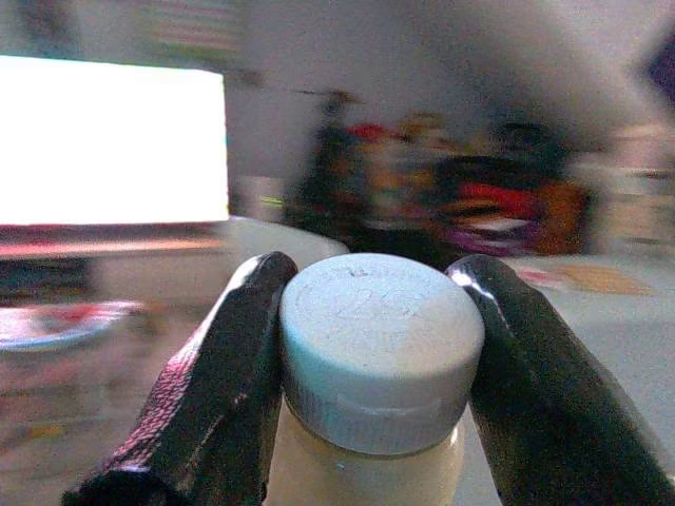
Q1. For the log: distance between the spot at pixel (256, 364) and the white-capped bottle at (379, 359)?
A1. 1.8 cm

